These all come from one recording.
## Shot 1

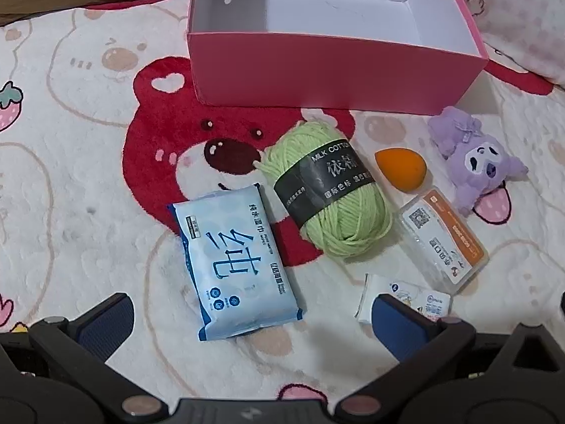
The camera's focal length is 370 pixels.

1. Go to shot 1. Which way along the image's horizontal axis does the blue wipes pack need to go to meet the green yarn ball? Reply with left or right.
right
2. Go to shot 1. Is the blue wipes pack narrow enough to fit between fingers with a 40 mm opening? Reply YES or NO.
NO
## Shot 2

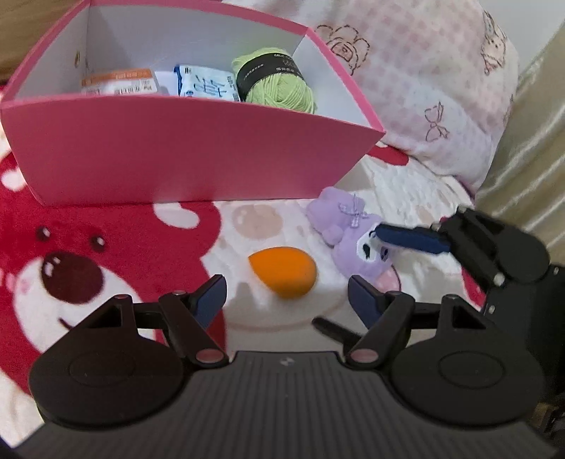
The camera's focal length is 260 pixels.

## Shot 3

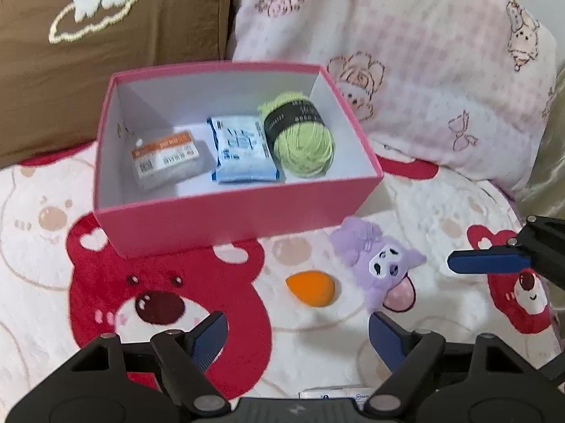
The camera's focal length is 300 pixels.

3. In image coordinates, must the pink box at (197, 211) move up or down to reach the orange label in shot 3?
up
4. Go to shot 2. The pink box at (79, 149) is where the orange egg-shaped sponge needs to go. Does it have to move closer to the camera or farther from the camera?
closer
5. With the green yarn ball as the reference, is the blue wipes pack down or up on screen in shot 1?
down
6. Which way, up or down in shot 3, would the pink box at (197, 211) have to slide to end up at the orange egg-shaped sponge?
down
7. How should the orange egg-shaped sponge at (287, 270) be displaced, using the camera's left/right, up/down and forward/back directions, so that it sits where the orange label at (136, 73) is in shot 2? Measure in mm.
left: 158 mm; up: 190 mm; forward: 20 mm
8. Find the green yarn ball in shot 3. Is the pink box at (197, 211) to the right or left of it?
left
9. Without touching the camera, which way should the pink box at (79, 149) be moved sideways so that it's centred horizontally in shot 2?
right
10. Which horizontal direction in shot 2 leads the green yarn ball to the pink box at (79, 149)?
left
